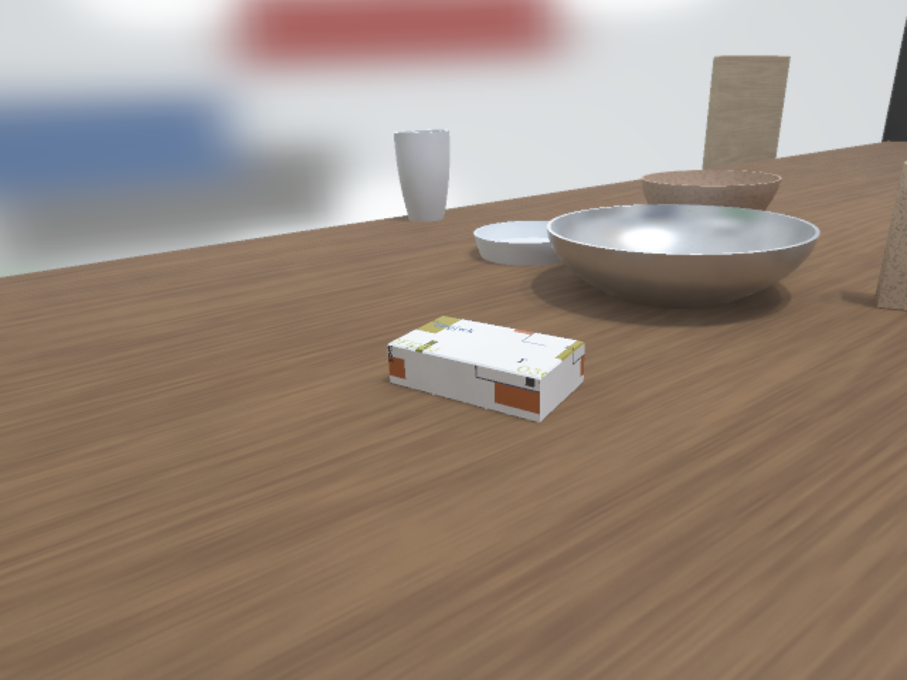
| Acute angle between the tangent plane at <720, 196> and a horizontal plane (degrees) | 75° |
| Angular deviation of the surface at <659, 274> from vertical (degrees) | 27° |
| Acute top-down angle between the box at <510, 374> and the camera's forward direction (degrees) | 55° |
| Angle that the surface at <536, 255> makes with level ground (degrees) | 73° |
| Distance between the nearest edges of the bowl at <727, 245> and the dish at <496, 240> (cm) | 2.0 cm |
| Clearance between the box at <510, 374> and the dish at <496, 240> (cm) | 17.9 cm |
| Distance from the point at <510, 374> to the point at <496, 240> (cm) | 32.2 cm |
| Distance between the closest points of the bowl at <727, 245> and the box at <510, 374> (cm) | 8.5 cm |
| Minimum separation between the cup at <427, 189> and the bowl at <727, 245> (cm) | 24.2 cm |
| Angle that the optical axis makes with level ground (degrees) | 21° |
